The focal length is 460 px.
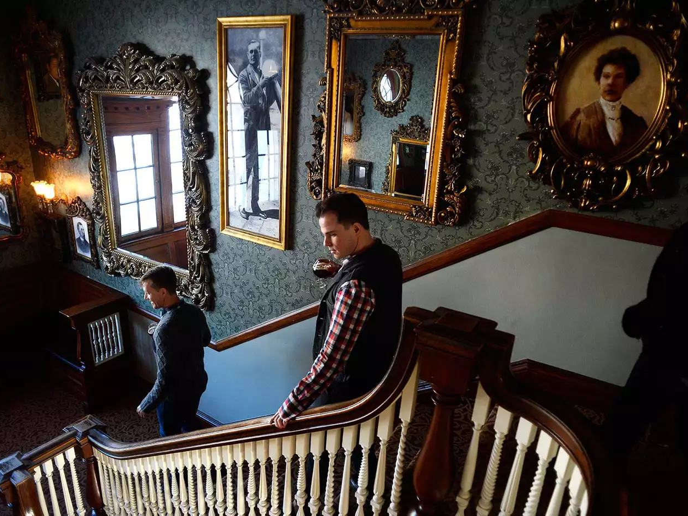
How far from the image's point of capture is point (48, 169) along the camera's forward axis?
5.21m

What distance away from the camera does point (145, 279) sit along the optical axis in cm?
269

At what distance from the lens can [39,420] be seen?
15.2 ft

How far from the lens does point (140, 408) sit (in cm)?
270

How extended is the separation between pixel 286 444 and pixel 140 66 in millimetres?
3505

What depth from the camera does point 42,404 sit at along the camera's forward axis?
193 inches

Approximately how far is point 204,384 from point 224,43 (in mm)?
2371

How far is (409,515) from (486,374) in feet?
1.68

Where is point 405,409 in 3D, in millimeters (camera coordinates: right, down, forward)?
(163, 405, 1236)

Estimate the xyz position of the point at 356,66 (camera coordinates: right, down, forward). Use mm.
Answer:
(74, -1169, 2826)

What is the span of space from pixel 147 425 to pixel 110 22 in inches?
146

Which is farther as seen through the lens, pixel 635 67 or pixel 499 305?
pixel 499 305

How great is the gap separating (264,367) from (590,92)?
2.97 metres

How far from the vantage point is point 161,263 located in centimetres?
452

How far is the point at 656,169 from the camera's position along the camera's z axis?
80.9 inches

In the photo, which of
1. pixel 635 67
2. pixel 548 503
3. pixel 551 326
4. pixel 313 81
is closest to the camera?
pixel 548 503

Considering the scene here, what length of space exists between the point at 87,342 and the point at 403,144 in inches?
149

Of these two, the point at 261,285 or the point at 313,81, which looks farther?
the point at 261,285

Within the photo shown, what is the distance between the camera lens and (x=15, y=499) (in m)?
2.32

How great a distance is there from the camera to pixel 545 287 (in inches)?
95.7

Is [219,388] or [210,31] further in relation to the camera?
[219,388]

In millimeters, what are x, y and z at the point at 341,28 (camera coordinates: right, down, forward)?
(-16, -1392, 2817)

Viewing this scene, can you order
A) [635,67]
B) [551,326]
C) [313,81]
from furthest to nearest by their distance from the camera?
[313,81] → [551,326] → [635,67]
